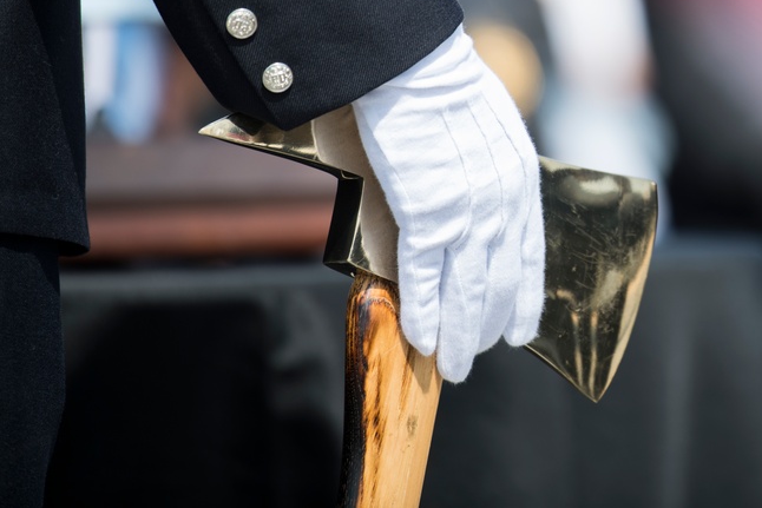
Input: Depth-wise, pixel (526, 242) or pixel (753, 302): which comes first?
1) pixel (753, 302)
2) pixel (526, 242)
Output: 2
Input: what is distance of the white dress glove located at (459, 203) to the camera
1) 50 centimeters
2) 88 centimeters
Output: 2
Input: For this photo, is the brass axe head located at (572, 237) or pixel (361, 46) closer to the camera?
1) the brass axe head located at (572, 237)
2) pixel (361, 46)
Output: 2
